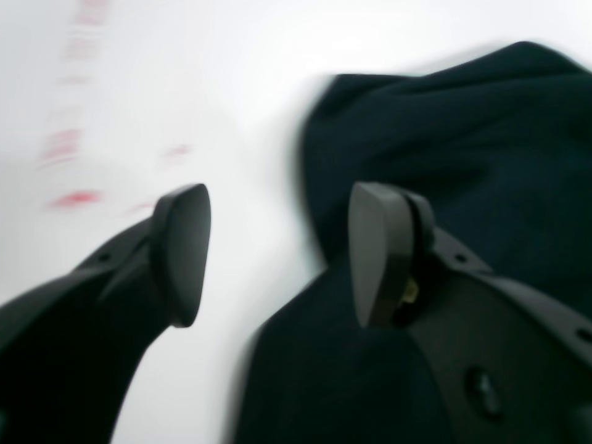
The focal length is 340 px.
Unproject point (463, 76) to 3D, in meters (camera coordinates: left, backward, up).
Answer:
(-0.112, -0.228, 0.098)

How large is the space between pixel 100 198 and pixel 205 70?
0.11 meters

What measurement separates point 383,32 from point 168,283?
23.1cm

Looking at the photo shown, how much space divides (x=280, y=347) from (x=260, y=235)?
0.07 metres

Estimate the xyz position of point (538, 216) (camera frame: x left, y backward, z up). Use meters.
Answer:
(-0.154, -0.216, 0.004)

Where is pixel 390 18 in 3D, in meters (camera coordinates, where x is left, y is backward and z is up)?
(-0.066, -0.238, 0.143)

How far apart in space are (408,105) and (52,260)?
0.24 m

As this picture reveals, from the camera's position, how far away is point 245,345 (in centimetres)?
19.8

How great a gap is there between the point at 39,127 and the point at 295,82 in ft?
0.55

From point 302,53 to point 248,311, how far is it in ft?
0.57

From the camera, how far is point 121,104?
216 mm

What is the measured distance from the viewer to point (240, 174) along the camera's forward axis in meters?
0.21

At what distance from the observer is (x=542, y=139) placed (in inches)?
8.81

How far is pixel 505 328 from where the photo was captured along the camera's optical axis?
0.204 ft

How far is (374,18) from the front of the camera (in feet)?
0.78

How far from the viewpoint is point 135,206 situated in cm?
20.5

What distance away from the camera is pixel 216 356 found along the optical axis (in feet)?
0.64

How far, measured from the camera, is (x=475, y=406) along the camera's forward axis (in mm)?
69
